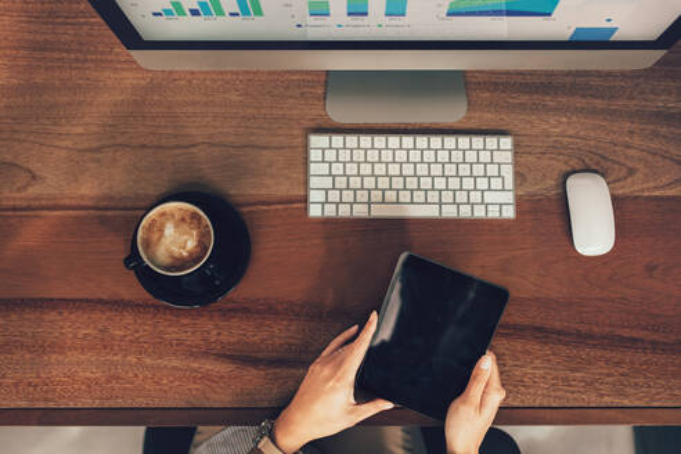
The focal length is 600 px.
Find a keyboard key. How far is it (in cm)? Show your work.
Location: (406, 211)
Opposite edges: (371, 211), (439, 211)
Apparent span = 439 - 371 = 68 px
Real span: about 9.3 cm
Depth = focal length * real span / apparent span = 600 * 9.3 / 68 = 82.1 cm
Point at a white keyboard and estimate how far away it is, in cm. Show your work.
Location: (410, 176)
Opposite edges: (310, 173), (512, 176)
Apparent span = sqrt((512 - 310)^2 + (176 - 173)^2) = 202 px
Real span: about 27.6 cm
Depth = focal length * real span / apparent span = 600 * 27.6 / 202 = 82.0 cm
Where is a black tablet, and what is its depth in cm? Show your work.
Location: (429, 335)
Opposite edges: (396, 403), (461, 273)
Apparent span = sqrt((461 - 396)^2 + (403 - 273)^2) = 145 px
Real span: about 18.8 cm
Depth = focal length * real span / apparent span = 600 * 18.8 / 145 = 77.8 cm
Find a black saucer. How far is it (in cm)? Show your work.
Location: (215, 265)
Opposite edges: (169, 303), (237, 212)
Apparent span = sqrt((237 - 169)^2 + (303 - 212)^2) = 114 px
Real span: about 14.7 cm
Depth = focal length * real span / apparent span = 600 * 14.7 / 114 = 77.4 cm
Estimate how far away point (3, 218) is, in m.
0.823
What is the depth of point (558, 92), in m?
0.848
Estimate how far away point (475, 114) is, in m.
0.846
